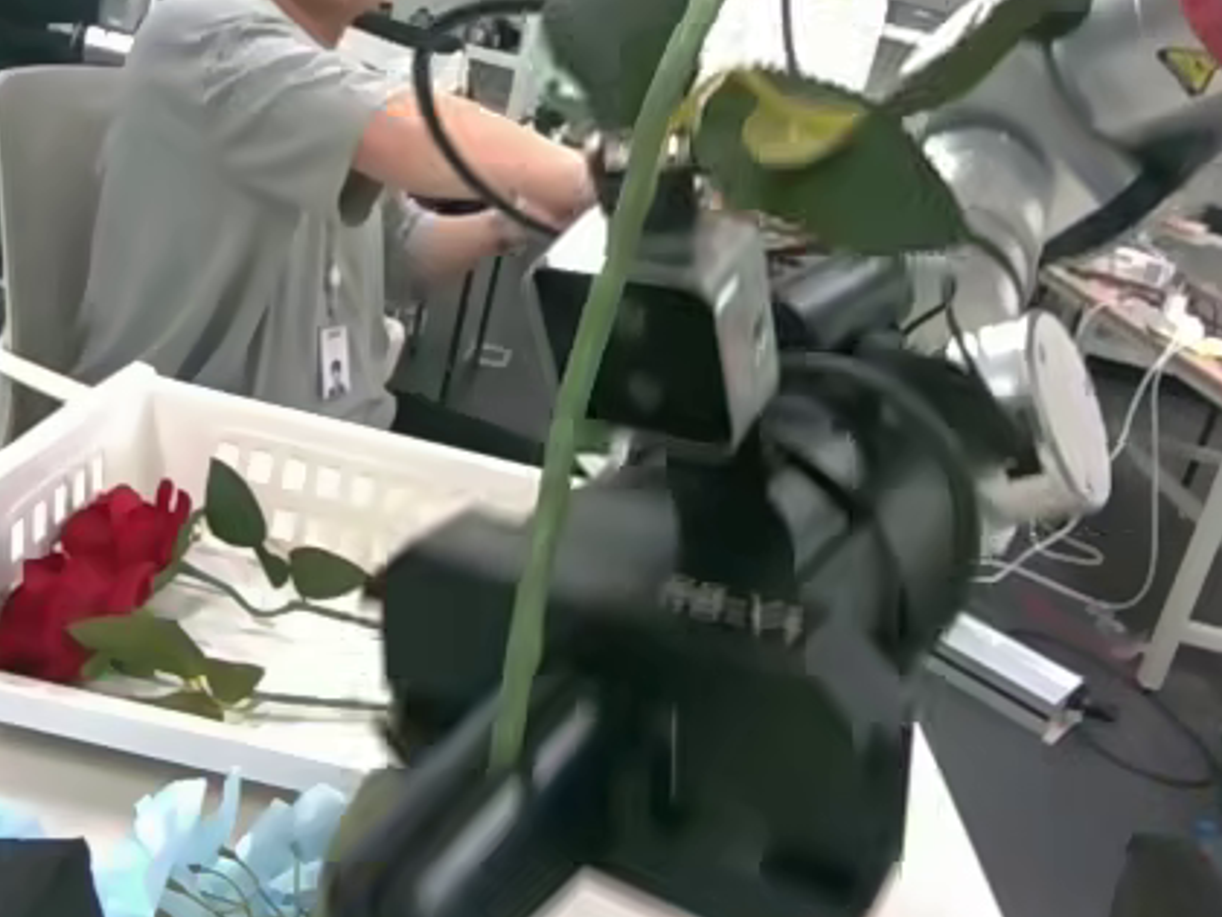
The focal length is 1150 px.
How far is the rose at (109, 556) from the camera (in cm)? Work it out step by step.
True span ≈ 14.2 cm
Edges: (10, 669), (170, 488)
Span in pixels = √((170 - 10)² + (669 - 488)²) = 242 px
Depth = focal length × true span / span in pixels = 1150 × 14.2 / 242 = 67.5 cm
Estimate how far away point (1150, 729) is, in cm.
248.0
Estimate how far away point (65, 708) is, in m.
0.577
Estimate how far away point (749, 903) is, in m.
0.220
